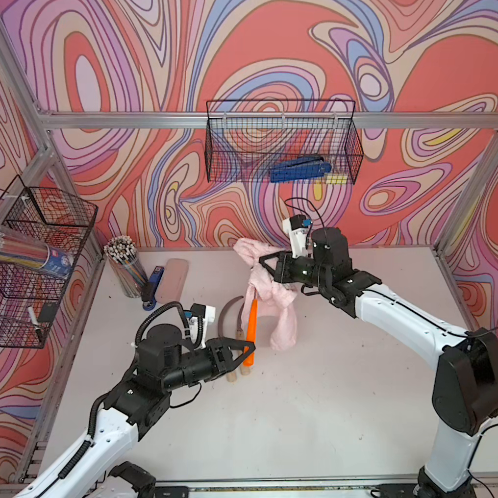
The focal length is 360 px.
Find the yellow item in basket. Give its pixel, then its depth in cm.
(332, 179), 85.7 cm
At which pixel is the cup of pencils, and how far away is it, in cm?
(121, 252), 96.6 cm
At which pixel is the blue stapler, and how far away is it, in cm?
(157, 271), 111.6 cm
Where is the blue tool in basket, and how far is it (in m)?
(309, 167), 0.927 m
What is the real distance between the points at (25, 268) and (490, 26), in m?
1.093
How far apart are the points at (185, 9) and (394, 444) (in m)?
1.068
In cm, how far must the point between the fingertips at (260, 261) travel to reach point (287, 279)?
10.6
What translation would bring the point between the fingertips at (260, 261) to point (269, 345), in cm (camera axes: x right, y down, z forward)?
2.2, 20.6, 4.0
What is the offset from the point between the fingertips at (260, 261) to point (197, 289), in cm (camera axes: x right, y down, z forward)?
-19.1, 7.1, 27.1
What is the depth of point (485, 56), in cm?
82.0
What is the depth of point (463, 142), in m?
0.985
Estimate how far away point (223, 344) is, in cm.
67.1
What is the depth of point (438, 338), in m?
0.516
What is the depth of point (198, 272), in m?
1.160
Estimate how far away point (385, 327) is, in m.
0.599
